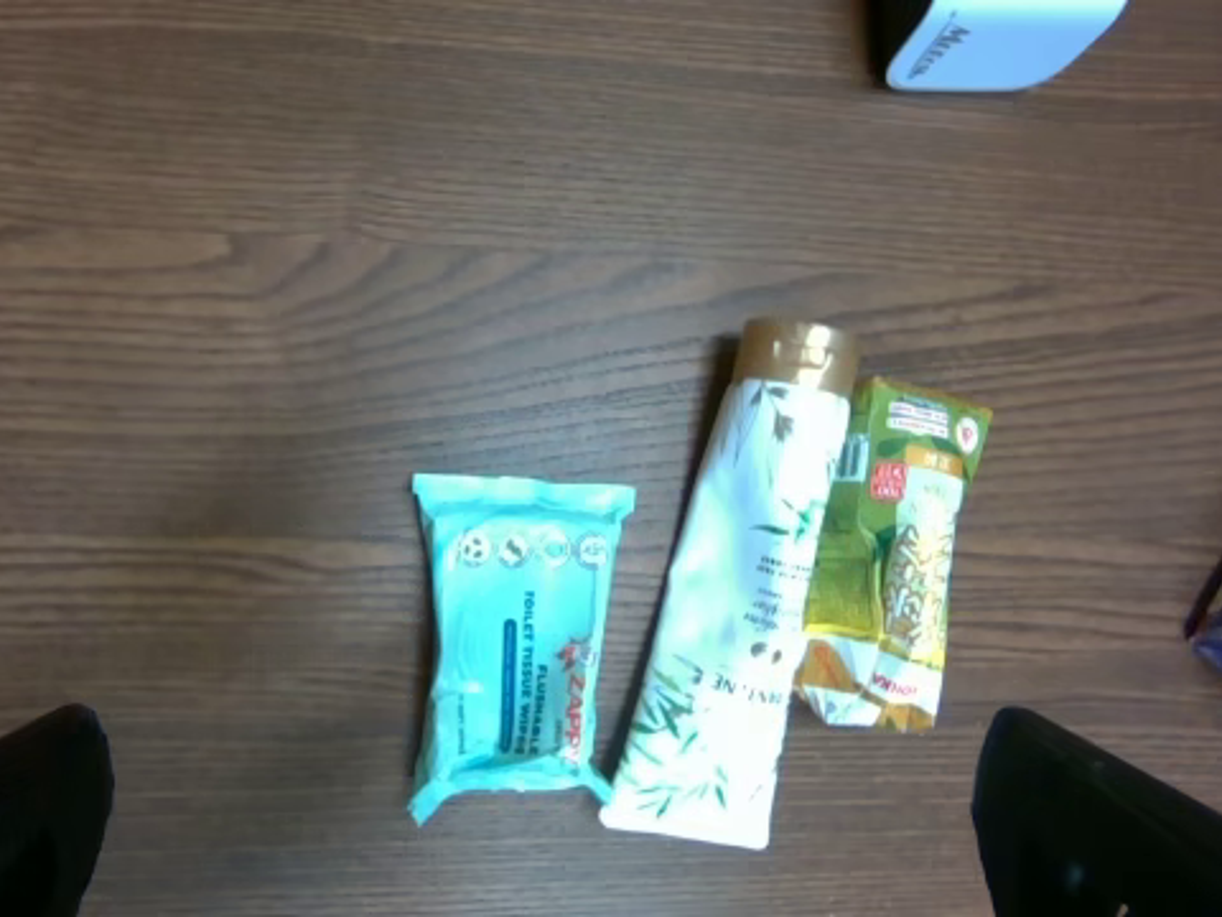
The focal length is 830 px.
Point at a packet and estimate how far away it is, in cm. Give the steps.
Location: (520, 536)
Edge pixels: (520, 791), (523, 480)
Apparent span = √((523 - 520)² + (791 - 480)²) = 311 px
Real span ≈ 11.7 cm
Distance = focal length × real span / apparent span = 830 × 11.7 / 311 = 31.2 cm
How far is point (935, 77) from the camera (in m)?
0.38
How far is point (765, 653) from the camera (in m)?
0.31
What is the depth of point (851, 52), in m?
0.38
